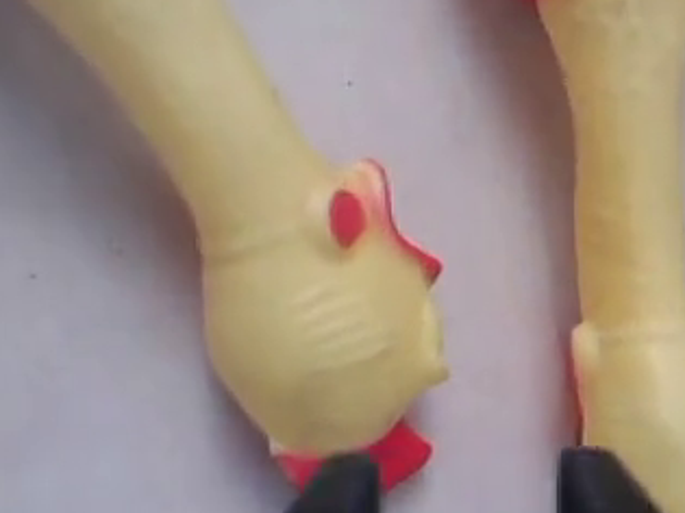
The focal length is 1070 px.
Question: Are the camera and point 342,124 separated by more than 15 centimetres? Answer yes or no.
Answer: Yes

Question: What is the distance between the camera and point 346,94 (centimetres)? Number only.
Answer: 26.5

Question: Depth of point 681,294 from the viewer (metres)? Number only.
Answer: 0.244

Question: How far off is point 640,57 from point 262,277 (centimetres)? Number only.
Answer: 9.9

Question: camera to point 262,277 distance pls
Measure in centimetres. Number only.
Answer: 21.7

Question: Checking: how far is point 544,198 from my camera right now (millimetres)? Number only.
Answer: 283

